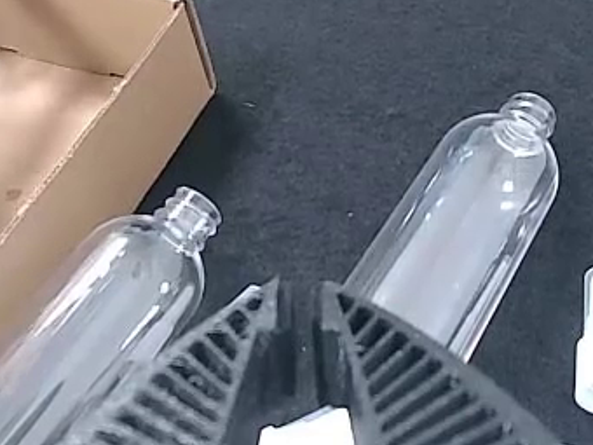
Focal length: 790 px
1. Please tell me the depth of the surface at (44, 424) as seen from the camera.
22.8 cm.
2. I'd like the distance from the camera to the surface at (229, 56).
32.4 cm.
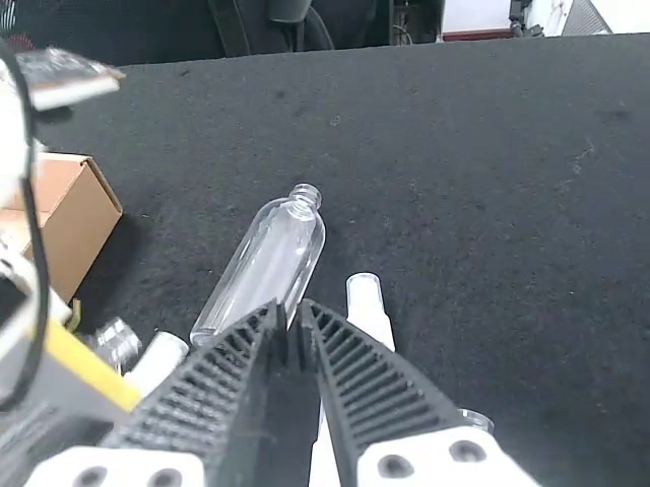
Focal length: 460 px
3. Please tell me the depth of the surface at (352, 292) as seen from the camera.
23.0 cm.
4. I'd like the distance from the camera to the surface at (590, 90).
31.0 cm.
